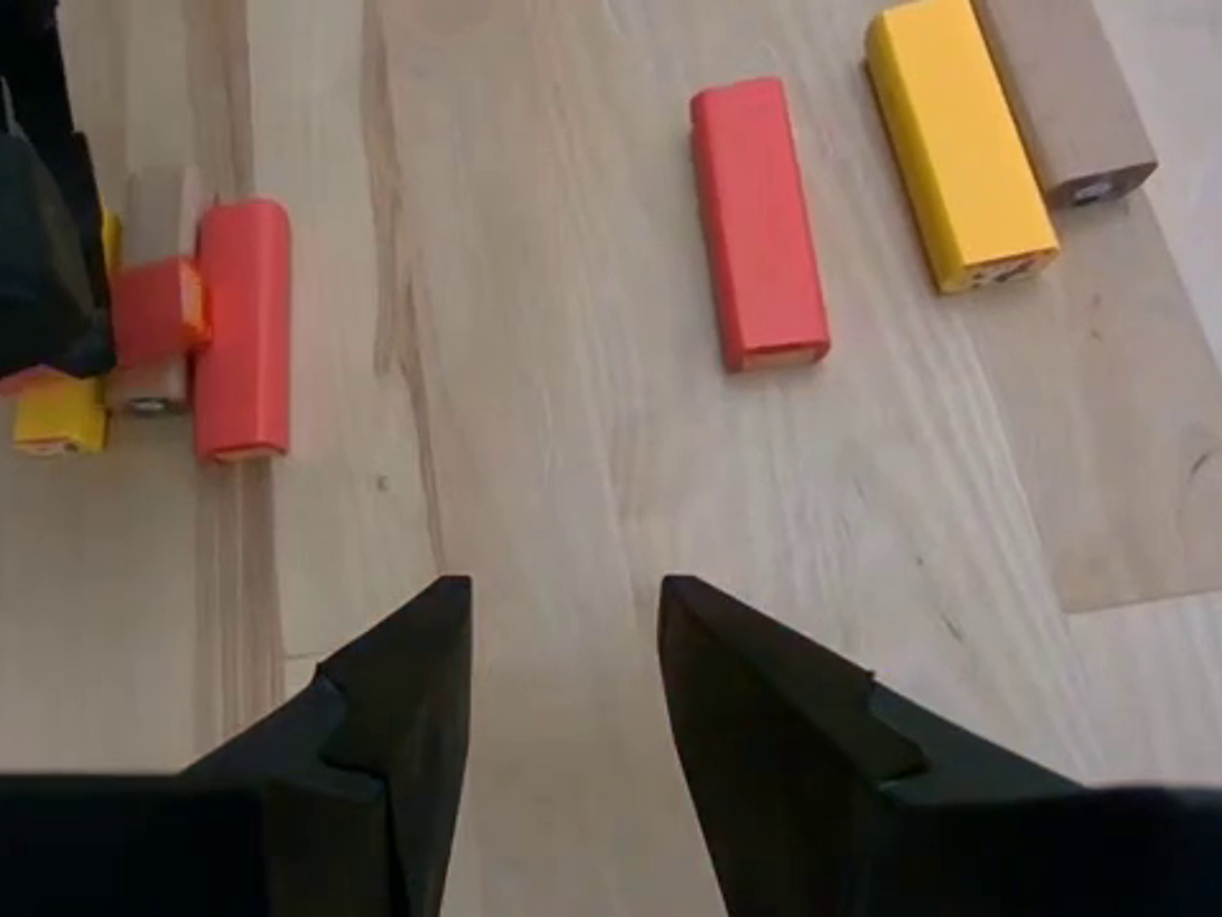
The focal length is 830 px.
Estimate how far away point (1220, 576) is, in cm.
17.7
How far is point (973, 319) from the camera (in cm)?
20.2
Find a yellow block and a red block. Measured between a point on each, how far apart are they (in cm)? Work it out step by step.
Yellow block: at (945, 113), depth: about 20.1 cm
Red block: at (754, 207), depth: about 20.7 cm
Difference in the image plane: about 5.0 cm
Depth difference = 20.7 - 20.1 = 0.6 cm
Straight-line distance = sqrt(difference in the image plane^2 + depth difference^2) = sqrt(5.0^2 + 0.6^2) = 5.0 cm
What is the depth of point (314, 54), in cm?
26.8
